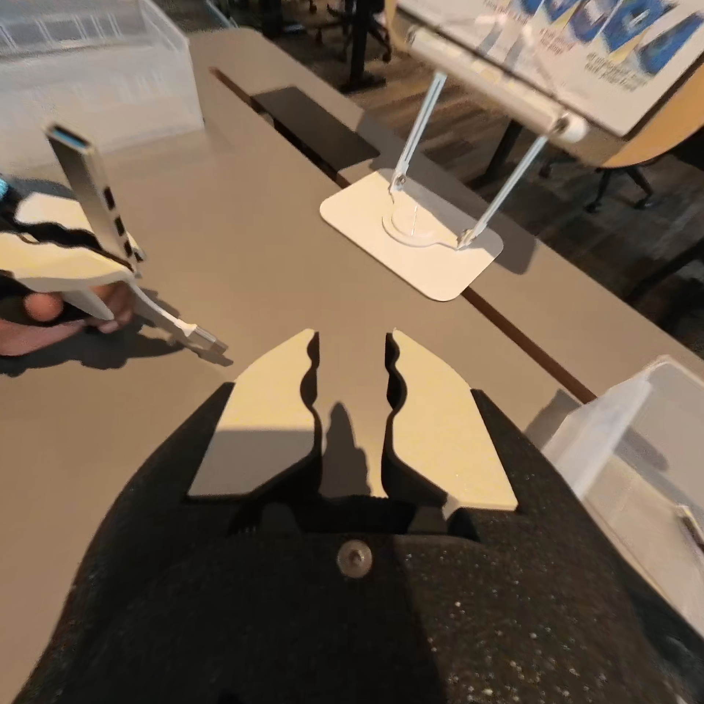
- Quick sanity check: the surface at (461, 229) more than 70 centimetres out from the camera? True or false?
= False
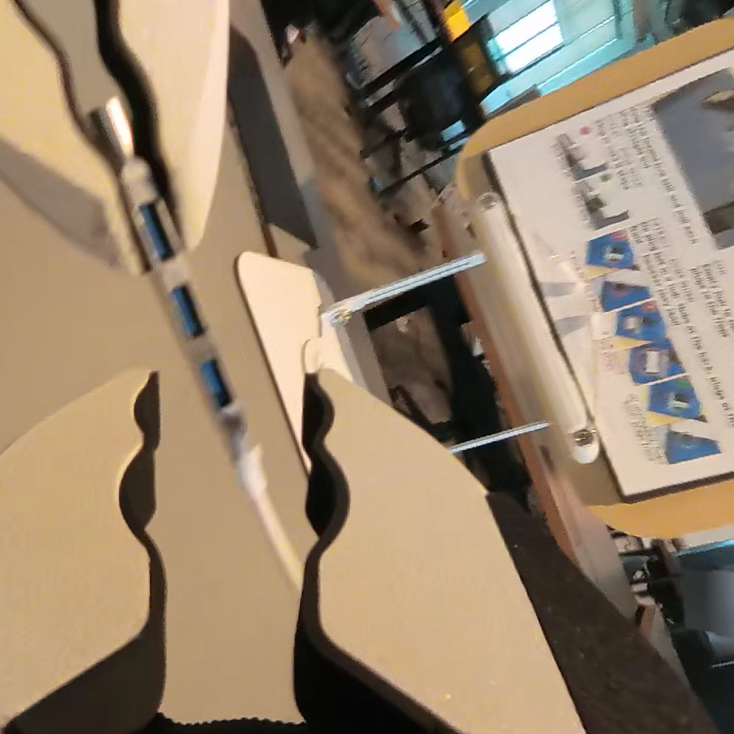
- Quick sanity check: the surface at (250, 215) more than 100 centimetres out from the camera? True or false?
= False
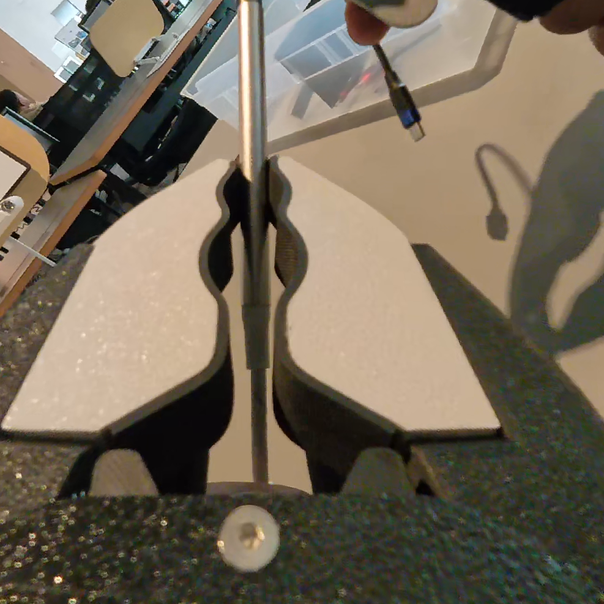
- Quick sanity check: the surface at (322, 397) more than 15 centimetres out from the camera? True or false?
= False
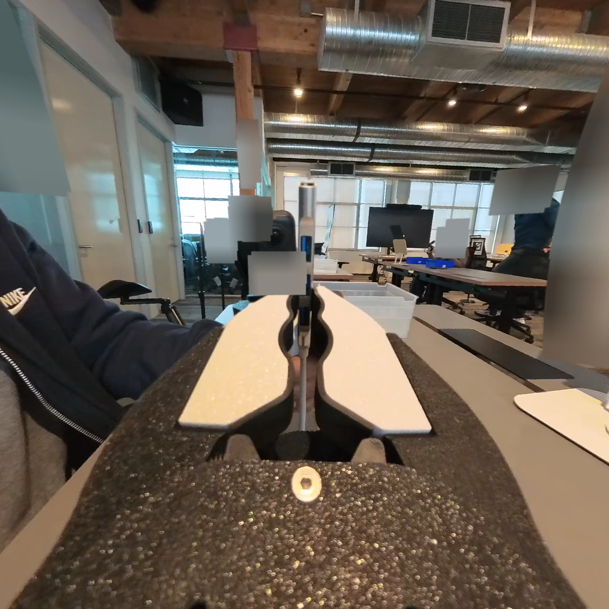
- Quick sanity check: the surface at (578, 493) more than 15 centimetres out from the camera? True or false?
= True
